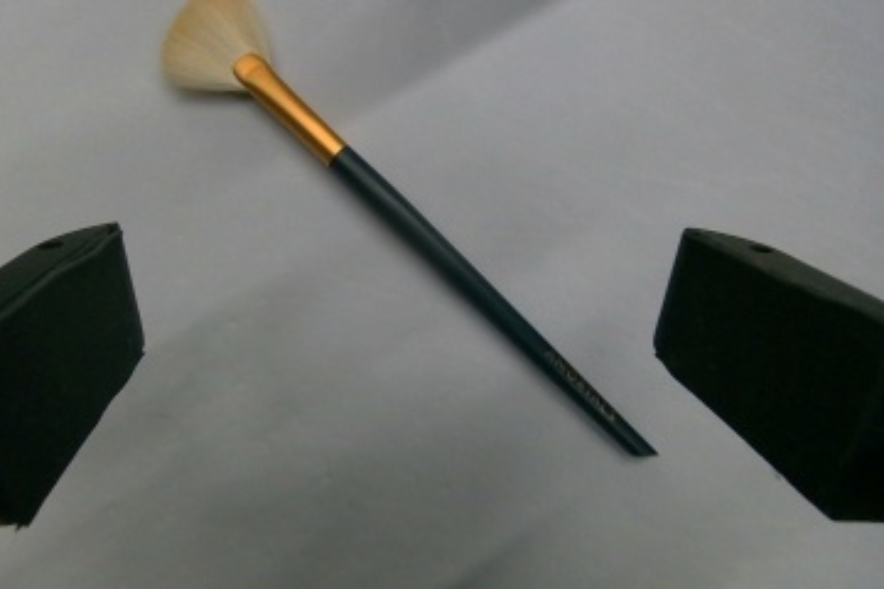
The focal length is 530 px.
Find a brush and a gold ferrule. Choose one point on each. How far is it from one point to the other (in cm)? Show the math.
Brush: pixel (214, 47), depth ~ 13.9 cm
Gold ferrule: pixel (254, 72), depth ~ 13.7 cm
Offset across the image ~ 1.3 cm
Depth offset = 13.9 - 13.7 = 0.2 cm
Straight-line distance = sqrt(offset across the image**2 + depth offset**2) = sqrt(1.3**2 + 0.2**2) = 1.3 cm
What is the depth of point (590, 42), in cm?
14.9
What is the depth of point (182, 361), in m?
0.129
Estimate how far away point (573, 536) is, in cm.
13.0
